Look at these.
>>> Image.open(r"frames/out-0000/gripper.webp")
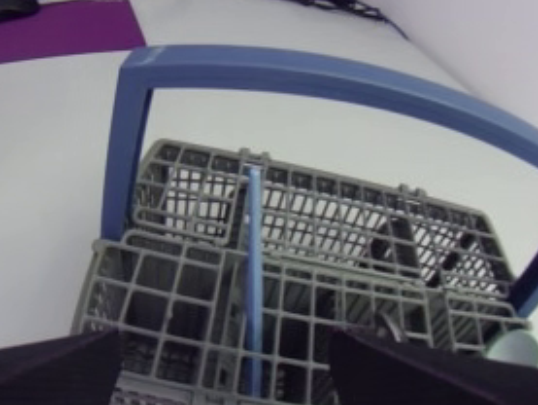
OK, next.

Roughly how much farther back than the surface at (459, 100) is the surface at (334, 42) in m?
0.627

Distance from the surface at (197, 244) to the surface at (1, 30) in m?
0.635

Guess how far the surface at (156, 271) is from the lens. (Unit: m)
0.187

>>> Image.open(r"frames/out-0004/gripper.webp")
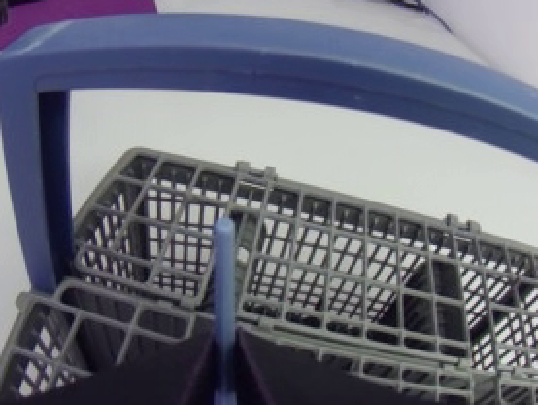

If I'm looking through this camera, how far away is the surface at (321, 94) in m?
0.071

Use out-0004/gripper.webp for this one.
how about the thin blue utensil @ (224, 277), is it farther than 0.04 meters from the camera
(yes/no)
yes

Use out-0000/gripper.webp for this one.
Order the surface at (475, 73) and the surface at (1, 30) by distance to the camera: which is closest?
surface at (1, 30)

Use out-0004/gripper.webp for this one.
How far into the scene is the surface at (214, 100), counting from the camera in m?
0.446

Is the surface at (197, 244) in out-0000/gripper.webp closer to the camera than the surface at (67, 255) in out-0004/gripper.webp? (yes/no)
no

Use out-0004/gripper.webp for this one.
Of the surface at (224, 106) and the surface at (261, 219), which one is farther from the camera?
surface at (224, 106)

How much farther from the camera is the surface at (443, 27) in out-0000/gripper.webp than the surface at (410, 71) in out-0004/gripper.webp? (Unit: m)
0.727

